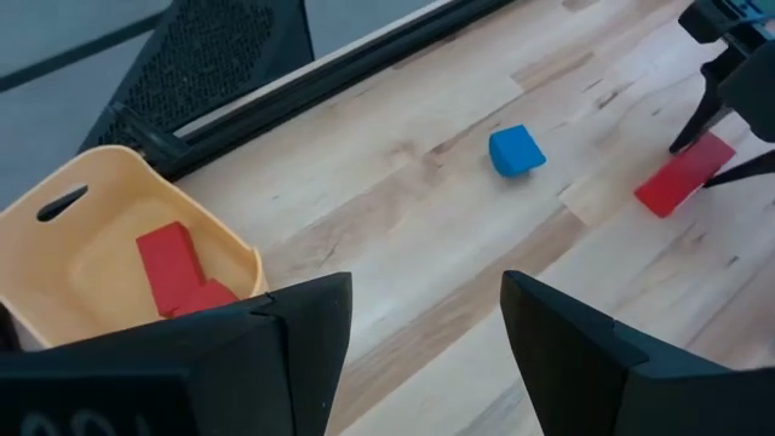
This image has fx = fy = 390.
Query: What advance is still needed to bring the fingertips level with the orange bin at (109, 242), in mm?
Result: 164 millimeters in the pointing direction.
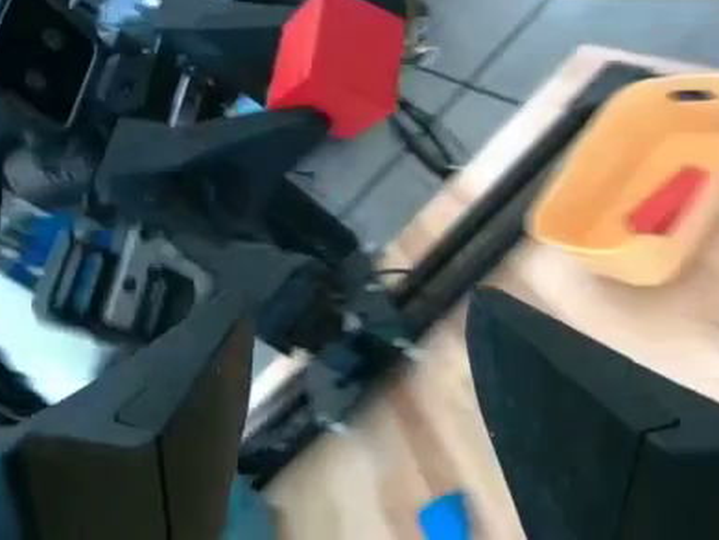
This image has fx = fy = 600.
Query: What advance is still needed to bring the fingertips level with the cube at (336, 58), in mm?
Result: 77 millimeters in the pointing direction.
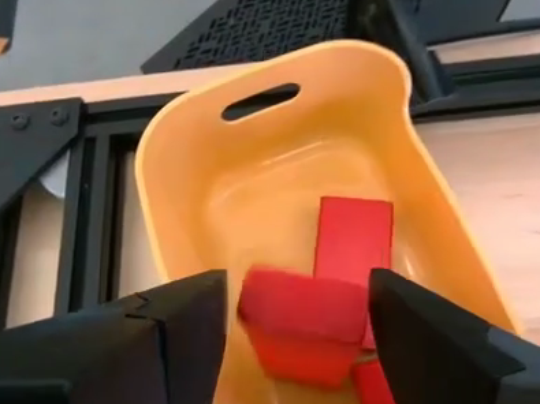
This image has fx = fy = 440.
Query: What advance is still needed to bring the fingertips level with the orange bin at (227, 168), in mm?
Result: 102 millimeters in the pointing direction.
